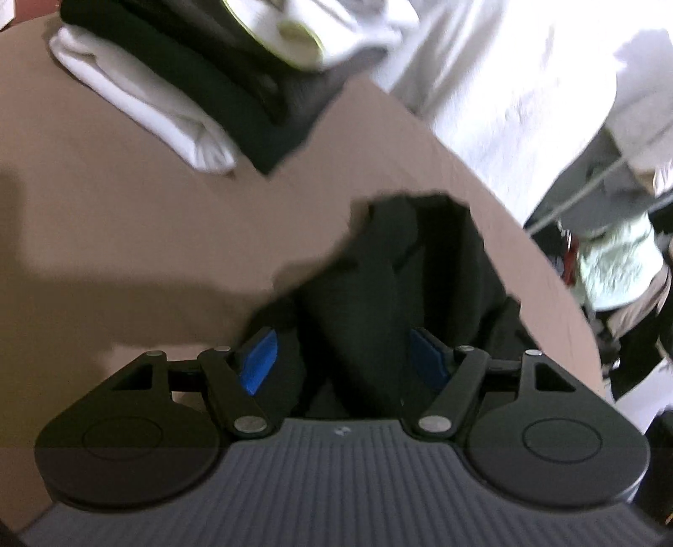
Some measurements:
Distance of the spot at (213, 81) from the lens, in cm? The camera is 14.6 cm from the spot at (213, 81).
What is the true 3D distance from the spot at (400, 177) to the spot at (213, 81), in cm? Straight line: 27.1 cm.
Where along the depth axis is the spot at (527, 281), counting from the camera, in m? It's about 0.486 m away.
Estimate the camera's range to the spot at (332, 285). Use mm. It's roughly 201 mm from the lens.
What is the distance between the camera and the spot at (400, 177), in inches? Estimated at 14.7 in.
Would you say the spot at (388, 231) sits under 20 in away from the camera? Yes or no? Yes
